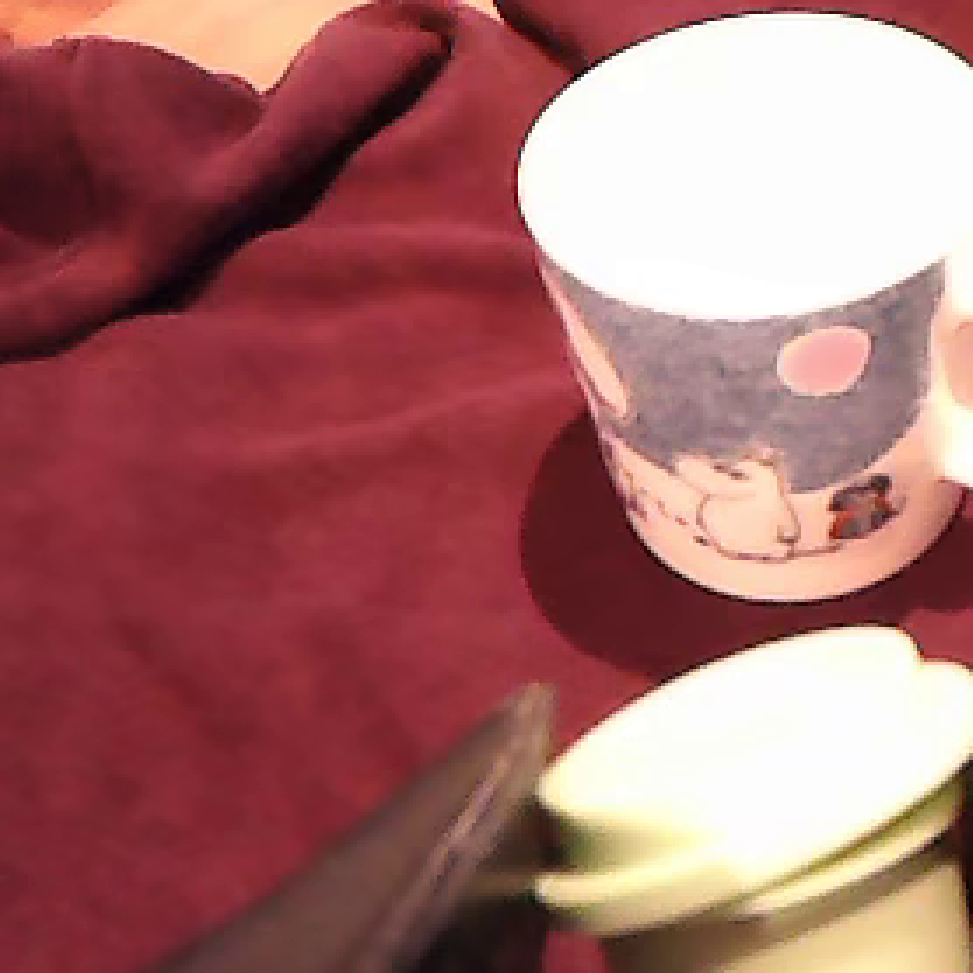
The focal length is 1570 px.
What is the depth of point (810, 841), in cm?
10.2
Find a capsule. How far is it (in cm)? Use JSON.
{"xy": [778, 862], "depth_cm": 10.2}
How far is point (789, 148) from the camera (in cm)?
30.0
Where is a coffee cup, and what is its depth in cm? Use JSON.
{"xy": [778, 337], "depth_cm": 24.3}
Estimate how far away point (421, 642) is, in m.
0.298
